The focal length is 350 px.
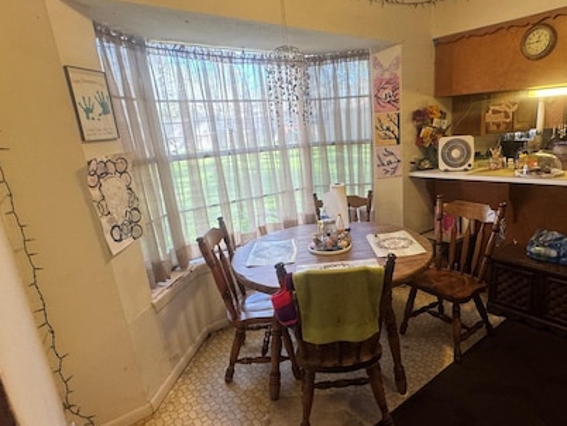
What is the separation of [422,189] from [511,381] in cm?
189

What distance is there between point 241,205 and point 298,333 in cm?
144

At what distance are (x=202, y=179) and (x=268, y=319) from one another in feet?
3.74

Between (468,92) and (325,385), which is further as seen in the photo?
(468,92)

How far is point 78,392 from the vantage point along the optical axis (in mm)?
1783

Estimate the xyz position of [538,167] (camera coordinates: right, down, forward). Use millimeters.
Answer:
(1958, -353, 2386)

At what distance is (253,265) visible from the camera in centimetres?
194

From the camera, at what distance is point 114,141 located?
6.27ft

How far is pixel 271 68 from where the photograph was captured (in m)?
2.43

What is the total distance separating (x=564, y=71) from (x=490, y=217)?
4.58ft

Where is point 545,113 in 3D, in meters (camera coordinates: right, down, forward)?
(2.90, -1.10, 3.45)

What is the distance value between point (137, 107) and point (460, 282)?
2.25 meters

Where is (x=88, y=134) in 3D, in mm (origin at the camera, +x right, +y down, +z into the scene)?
(-849, -345, 1731)

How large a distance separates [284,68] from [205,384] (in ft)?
6.65

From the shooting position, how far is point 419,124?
119 inches

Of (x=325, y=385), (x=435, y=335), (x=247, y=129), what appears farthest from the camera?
(x=247, y=129)

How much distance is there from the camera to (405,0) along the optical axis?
281 cm

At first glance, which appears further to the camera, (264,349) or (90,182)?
(264,349)

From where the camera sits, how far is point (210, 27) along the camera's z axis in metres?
2.21

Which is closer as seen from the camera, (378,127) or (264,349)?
(264,349)

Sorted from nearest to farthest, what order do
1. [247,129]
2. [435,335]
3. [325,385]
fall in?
[325,385], [435,335], [247,129]

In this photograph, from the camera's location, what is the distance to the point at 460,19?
112 inches

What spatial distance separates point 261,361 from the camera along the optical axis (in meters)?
2.02
